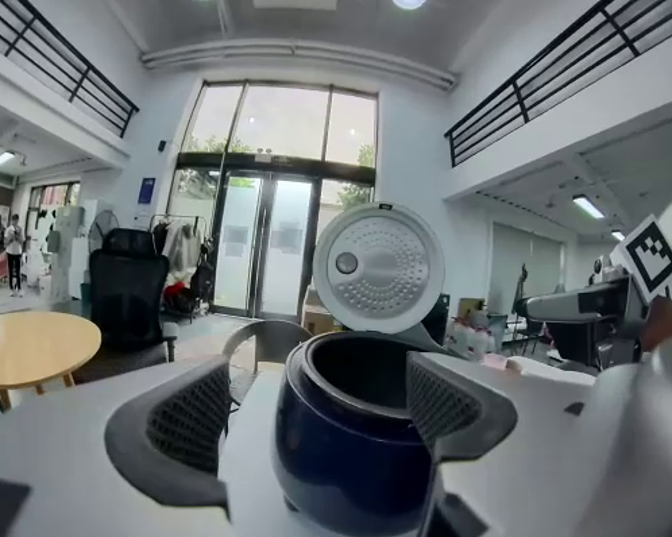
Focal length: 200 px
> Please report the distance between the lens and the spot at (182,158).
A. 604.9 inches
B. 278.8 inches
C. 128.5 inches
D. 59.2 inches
C.
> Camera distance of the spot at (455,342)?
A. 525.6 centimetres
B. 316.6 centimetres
B.
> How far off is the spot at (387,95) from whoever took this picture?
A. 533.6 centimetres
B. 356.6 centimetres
B.
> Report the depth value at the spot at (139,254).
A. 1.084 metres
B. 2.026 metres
A.
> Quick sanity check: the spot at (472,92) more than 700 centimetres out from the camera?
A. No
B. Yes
A.
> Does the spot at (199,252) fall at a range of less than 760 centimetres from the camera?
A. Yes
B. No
A.
